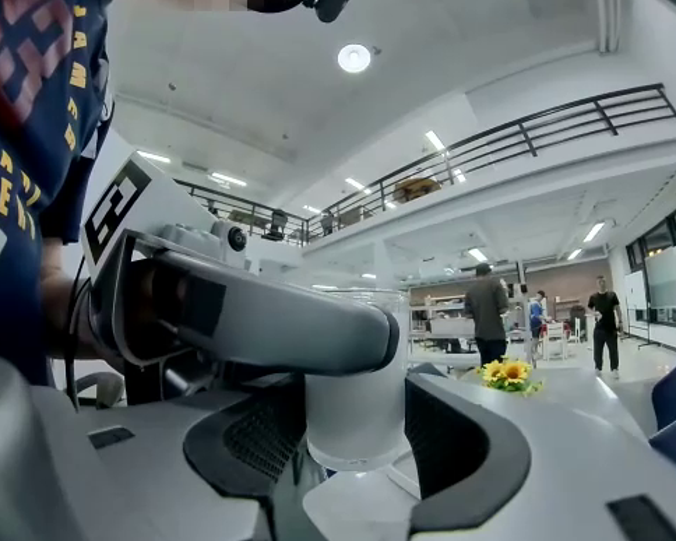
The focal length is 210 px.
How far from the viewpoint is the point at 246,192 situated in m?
7.460

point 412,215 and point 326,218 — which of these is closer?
point 412,215

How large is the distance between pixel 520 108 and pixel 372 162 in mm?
4195

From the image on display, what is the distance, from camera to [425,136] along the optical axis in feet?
15.246

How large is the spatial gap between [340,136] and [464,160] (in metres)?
3.113

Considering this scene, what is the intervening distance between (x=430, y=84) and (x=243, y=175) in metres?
6.138

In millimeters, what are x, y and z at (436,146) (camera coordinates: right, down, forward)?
(2591, -3361, 4823)

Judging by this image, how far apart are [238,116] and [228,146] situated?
3.617 feet

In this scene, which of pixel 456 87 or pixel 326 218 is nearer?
pixel 456 87

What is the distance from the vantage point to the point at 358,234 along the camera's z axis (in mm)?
3895

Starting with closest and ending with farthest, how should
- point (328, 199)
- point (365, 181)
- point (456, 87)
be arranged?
point (456, 87), point (365, 181), point (328, 199)

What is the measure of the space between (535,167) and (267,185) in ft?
24.529

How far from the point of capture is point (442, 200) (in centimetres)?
269.9

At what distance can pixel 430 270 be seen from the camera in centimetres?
289.9

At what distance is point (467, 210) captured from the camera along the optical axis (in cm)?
250.6

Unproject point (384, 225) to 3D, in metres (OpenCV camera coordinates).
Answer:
(0.793, -0.765, 3.491)

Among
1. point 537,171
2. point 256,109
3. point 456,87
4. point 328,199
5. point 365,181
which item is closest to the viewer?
point 537,171

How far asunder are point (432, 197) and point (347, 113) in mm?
3161

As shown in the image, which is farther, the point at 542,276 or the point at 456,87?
the point at 542,276

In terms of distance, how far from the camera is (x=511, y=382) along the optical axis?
0.462 m

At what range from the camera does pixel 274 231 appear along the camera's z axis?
5.233 meters

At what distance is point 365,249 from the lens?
419.0 cm

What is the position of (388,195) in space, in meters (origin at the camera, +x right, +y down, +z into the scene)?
(0.956, -1.440, 3.805)
